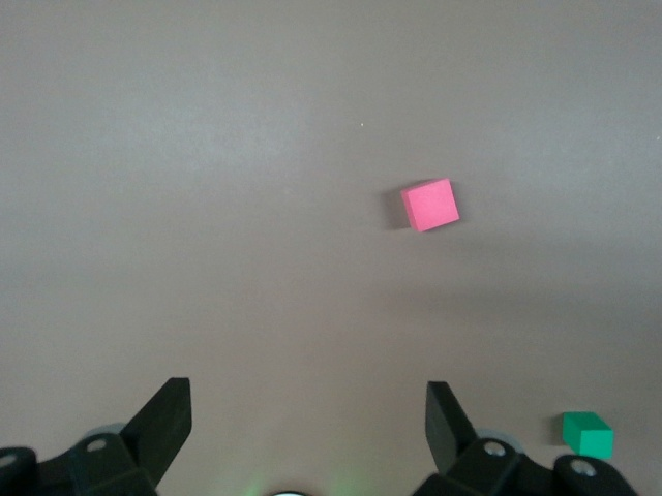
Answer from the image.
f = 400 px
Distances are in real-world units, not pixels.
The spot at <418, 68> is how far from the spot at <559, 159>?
25.0 cm

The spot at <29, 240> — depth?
63.9 cm

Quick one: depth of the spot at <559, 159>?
59.5 cm

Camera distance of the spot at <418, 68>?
57.8 cm

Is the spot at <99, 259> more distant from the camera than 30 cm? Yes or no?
yes

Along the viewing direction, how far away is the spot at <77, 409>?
69.1 cm

